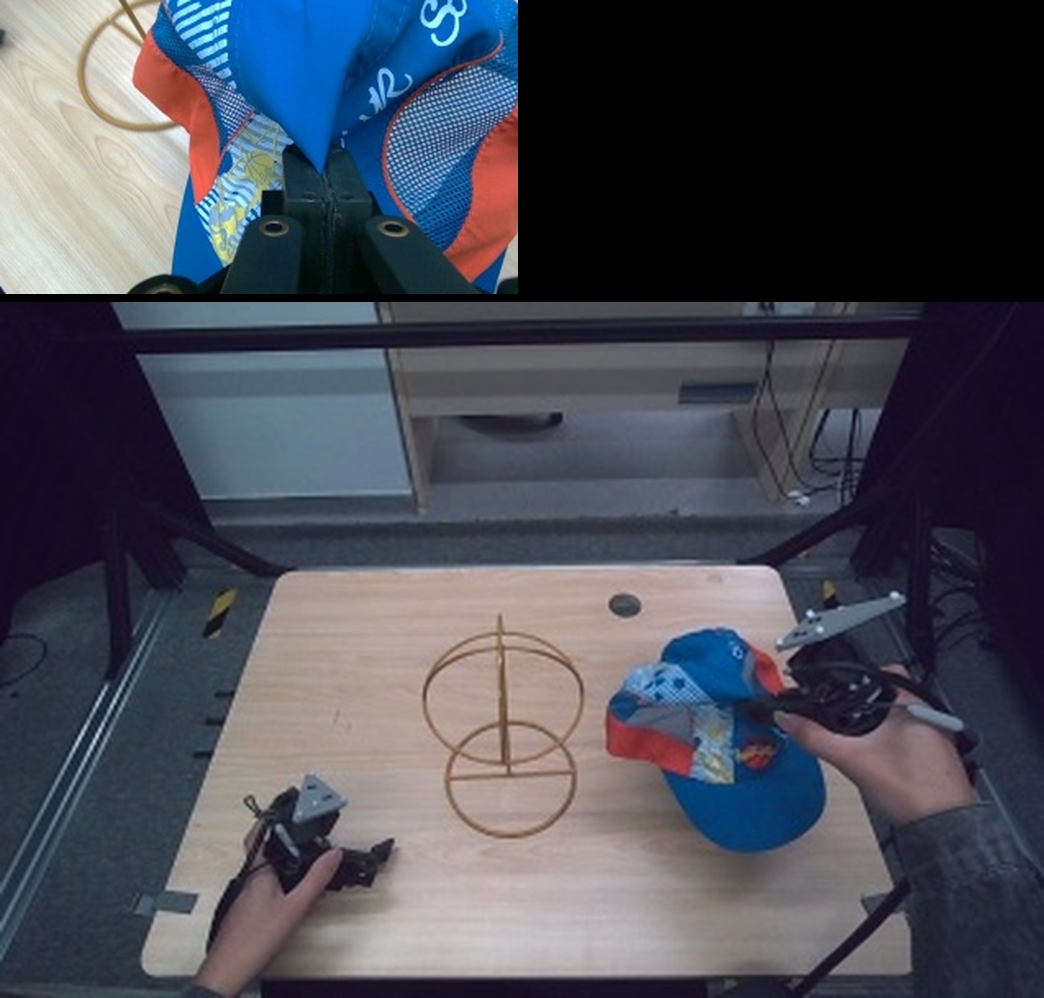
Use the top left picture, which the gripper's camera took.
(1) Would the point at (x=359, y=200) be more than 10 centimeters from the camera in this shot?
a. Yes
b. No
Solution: b.
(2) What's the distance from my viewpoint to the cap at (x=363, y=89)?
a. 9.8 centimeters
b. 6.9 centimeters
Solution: a.
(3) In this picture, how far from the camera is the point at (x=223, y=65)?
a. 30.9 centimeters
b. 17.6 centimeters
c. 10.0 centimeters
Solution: c.
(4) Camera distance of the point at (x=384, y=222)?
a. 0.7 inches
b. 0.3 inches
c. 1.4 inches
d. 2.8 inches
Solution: d.
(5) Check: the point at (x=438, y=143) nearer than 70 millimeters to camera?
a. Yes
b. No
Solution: b.
